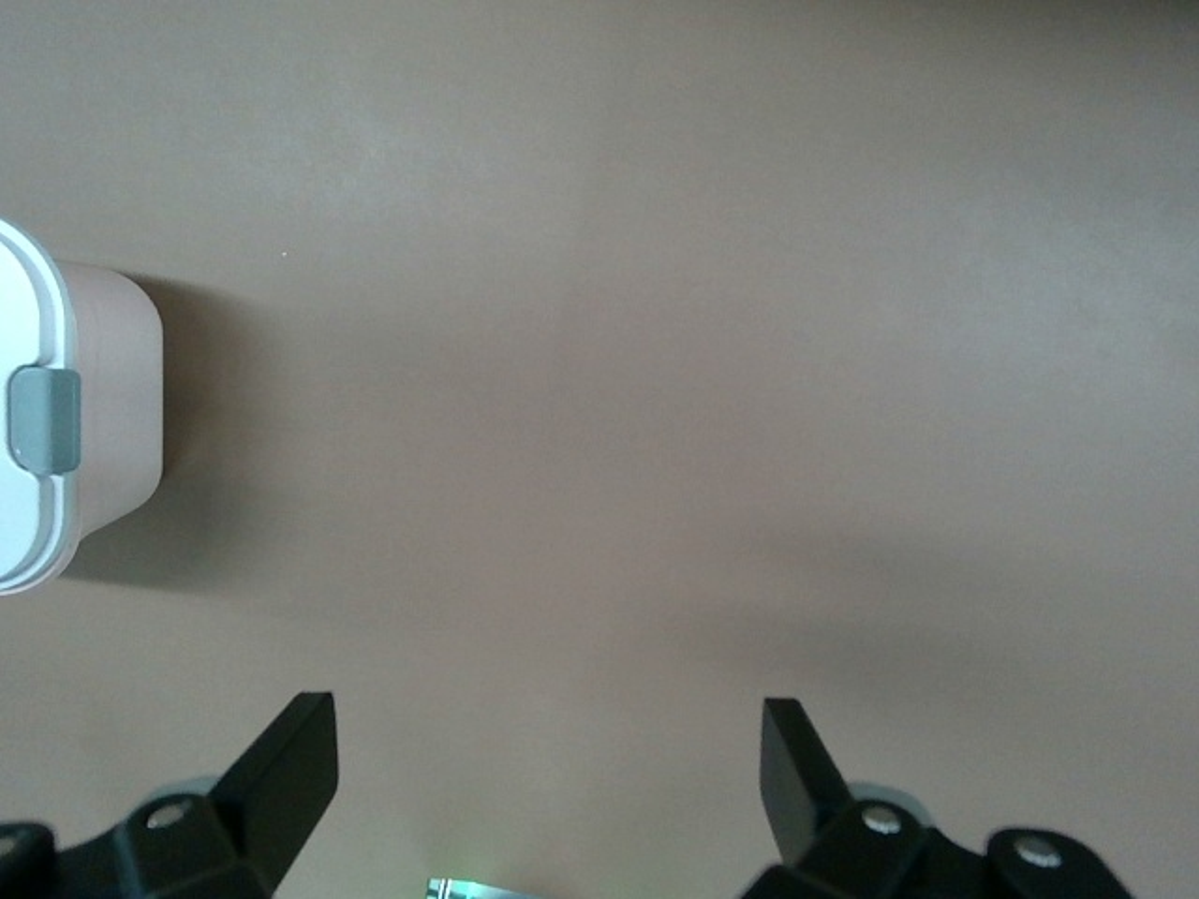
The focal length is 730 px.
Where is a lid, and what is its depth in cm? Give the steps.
Position in the image: (40, 384)
Endpoints: (40, 248), (40, 581)
Span in pixels = 581 - 248 = 333 px
Real span ≈ 21.1 cm
Depth = focal length * real span / span in pixels = 730 * 21.1 / 333 = 46.3 cm
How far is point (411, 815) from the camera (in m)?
0.656
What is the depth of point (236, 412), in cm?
59.1
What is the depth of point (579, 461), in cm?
59.1
